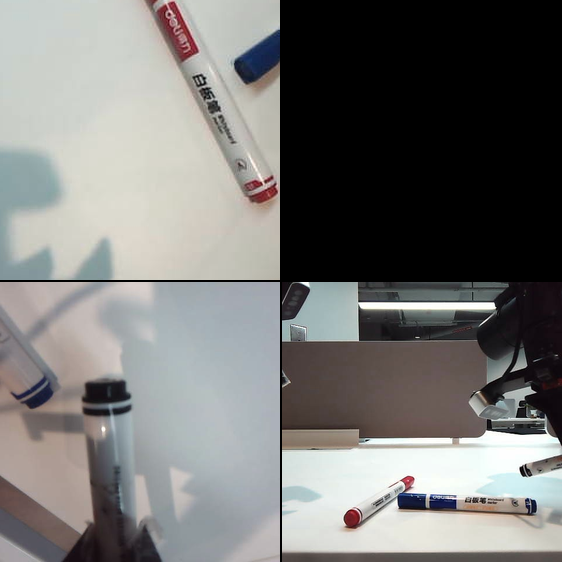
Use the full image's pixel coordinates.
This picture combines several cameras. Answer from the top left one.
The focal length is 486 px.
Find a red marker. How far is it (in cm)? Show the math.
Position in the image: (201, 69)
Edge pixels: (184, 78), (213, 64)
Size in the image = sqrt((213 - 184)^2 + (78 - 64)^2) = 32 px
True size: about 1.6 cm
Depth = focal length * true size / size in the image = 486 * 1.6 / 32 = 24.3 cm
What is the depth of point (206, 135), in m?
0.248
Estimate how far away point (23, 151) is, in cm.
22.0
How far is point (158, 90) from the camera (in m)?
0.244
